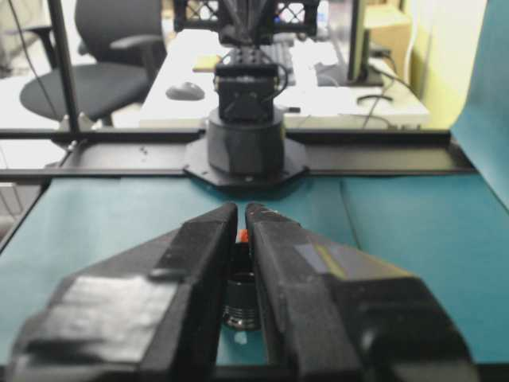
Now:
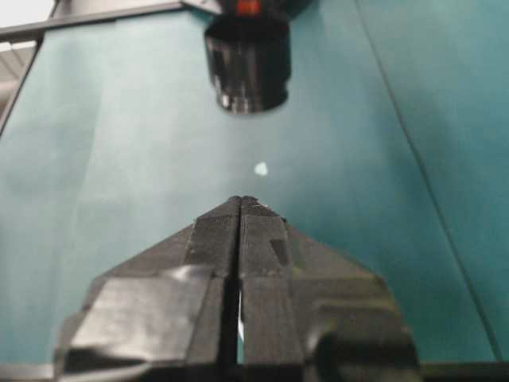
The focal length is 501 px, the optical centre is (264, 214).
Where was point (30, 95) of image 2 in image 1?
[26, 235]
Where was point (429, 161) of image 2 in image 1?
hidden
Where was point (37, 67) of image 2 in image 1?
[39, 209]
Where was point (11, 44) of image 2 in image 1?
[16, 185]
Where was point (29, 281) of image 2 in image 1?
out of view
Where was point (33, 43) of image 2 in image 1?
[39, 187]
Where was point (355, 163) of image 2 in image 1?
hidden
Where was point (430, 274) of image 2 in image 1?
out of view
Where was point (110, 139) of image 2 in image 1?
hidden
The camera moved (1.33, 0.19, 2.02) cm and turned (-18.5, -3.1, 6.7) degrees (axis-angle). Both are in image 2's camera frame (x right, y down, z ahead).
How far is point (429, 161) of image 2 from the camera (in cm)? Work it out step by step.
Same point in image 1: hidden, so can't triangulate
Depth by eye ≈ 48.0 cm
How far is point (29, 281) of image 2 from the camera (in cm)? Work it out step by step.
Same point in image 1: out of view, so can't triangulate
Depth by eye ≈ 43.9 cm
